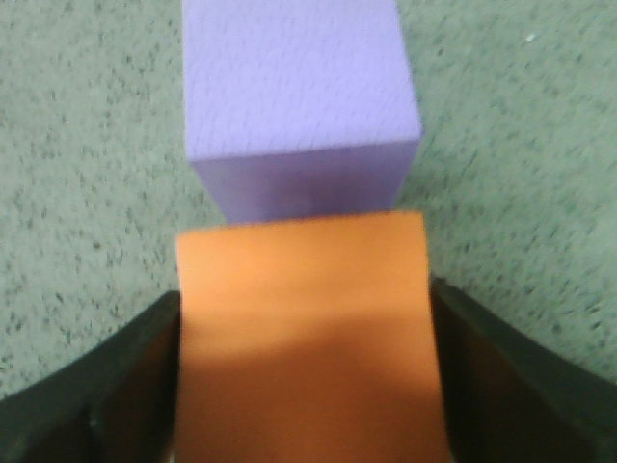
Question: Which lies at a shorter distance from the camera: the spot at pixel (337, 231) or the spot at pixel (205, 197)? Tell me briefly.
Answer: That's the spot at pixel (337, 231).

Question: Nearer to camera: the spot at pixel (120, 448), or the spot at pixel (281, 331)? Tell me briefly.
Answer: The spot at pixel (120, 448) is in front.

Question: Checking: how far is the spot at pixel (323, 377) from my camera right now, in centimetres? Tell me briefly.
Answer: Looks like 10 cm.

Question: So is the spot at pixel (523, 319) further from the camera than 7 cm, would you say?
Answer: Yes

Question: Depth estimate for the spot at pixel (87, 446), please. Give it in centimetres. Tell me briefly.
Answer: The depth is 7 cm.

